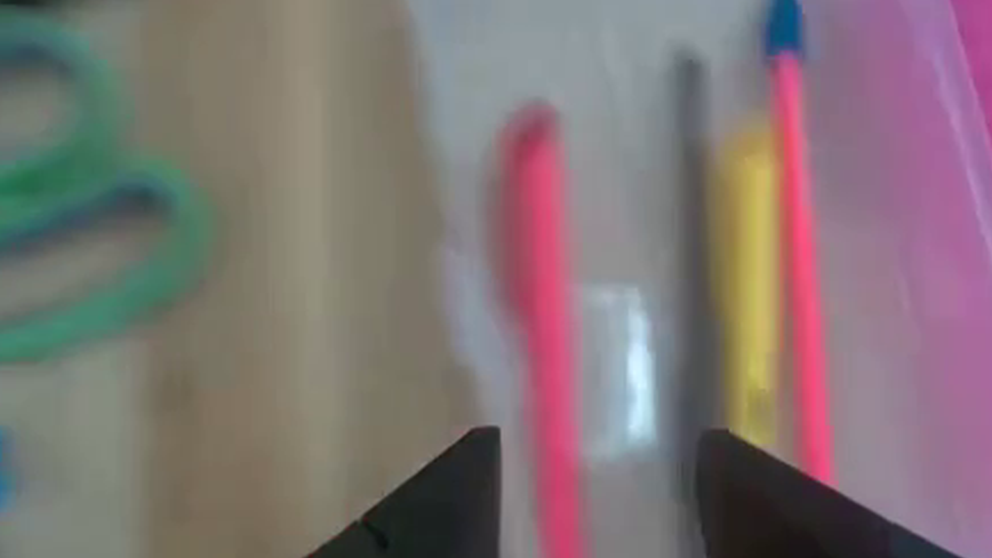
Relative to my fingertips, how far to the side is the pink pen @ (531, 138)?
Left: 0.4 inches.

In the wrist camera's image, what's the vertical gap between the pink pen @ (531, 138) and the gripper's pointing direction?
Up: 1.4 inches.

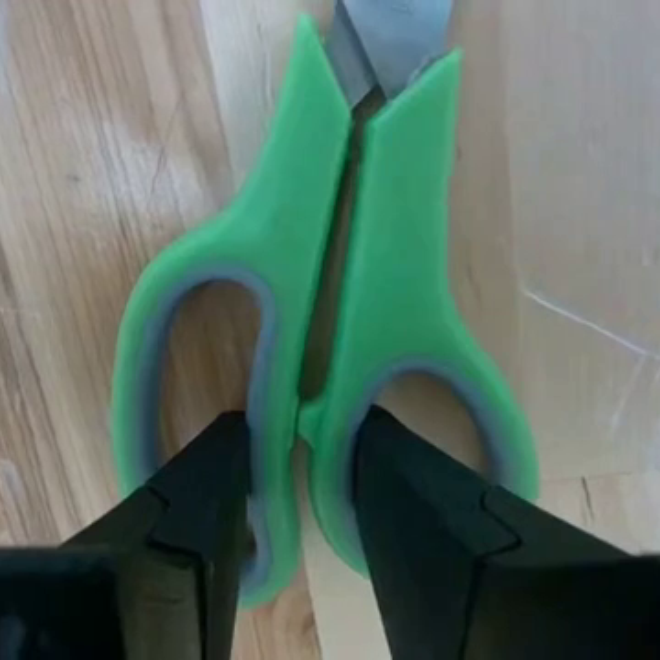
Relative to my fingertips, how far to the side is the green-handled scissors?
Left: 0.4 inches.

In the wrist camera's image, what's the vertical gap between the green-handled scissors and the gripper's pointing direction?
Up: 1.4 inches.

